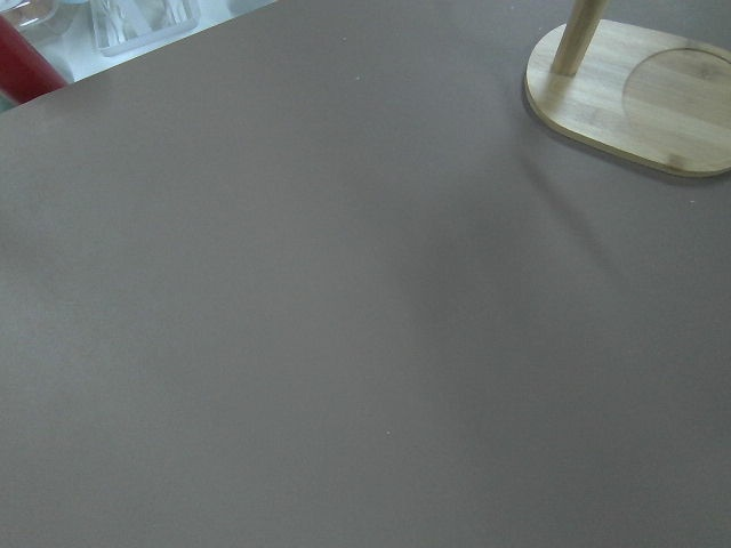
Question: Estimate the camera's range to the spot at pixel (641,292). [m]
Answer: Approximately 0.444 meters

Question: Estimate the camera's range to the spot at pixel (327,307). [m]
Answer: Approximately 0.462 meters

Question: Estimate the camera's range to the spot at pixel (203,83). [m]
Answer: Approximately 0.539 meters

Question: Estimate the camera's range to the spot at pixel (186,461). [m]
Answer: Approximately 0.434 meters

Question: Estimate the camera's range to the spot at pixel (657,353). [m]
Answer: Approximately 0.429 meters

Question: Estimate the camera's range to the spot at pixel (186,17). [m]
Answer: Approximately 0.689 meters

